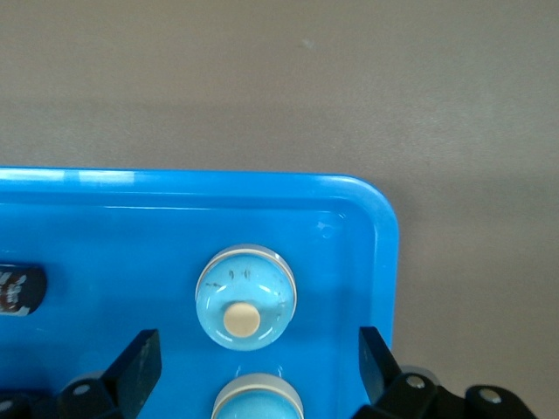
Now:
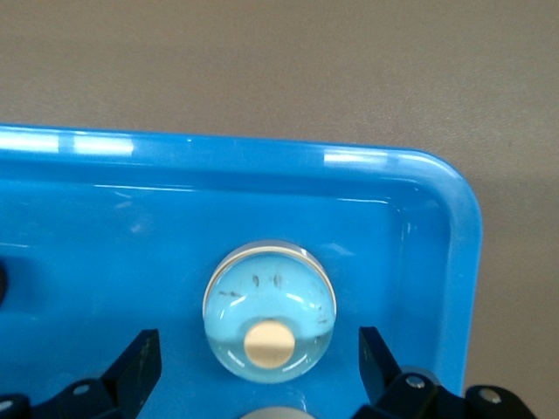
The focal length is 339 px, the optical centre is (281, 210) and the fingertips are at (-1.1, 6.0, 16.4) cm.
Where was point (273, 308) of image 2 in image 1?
[244, 294]
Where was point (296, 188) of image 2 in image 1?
[262, 204]
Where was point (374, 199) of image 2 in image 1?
[323, 210]
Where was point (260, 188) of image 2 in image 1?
[235, 204]
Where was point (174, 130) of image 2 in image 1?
[166, 165]
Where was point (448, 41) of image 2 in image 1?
[376, 87]
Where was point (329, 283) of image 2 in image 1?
[290, 274]
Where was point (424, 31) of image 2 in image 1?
[358, 81]
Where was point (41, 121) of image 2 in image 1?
[69, 159]
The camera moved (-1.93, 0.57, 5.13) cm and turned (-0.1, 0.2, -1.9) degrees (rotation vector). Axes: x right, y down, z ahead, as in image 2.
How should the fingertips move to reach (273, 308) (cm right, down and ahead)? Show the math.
In image 1: (244, 294)
Lens distortion: small
Corrected for the turn = (244, 294) rotated by (0.1, -0.2, 1.9) degrees = (240, 292)
Parallax in x = 240 − 273 = -33 px
Pixels from centre = 240 − 281 = -41 px
Depth = (focal length × move right − pixels from centre × move ahead) / parallax = (339 × (-1.93) − (-41) × 5.13) / (-33) = (-654.27 − (-210.33)) / (-33) = -443.94 / (-33) = 13.5 cm
Right of the camera = (x − centre x) × depth / focal length = (273 − 281) × 13.5 / 339 = -0.3 cm
Down from the camera = (y − centre y) × depth / focal length = (308 − 210) × 13.5 / 339 = 3.9 cm
From the fingertips = (right, down, depth) − fingertips = (-0.3, 3.9, 13.5) − (-1.1, 6.0, 16.4) = (0.8, -2.1, -2.9) cm
Would closing now pinch that exact spot? no
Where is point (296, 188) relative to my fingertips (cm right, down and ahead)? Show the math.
In image 1: (262, 204)
Lens distortion: small
Corrected for the turn = (262, 204) rotated by (0.1, -0.2, 1.9) degrees = (261, 203)
Parallax in x = 261 − 296 = -35 px
Pixels from centre = 261 − 281 = -20 px
Depth = (focal length × move right − pixels from centre × move ahead) / parallax = (339 × (-1.93) − (-20) × 5.13) / (-35) = (-654.27 − (-102.6)) / (-35) = -551.67 / (-35) = 15.8 cm
Right of the camera = (x − centre x) × depth / focal length = (296 − 281) × 15.8 / 339 = 0.7 cm
Down from the camera = (y − centre y) × depth / focal length = (188 − 210) × 15.8 / 339 = -1.0 cm
From the fingertips = (right, down, depth) − fingertips = (0.7, -1.0, 15.8) − (-1.1, 6.0, 16.4) = (1.8, -7.0, -0.6) cm
Would closing now pinch that exact spot? no
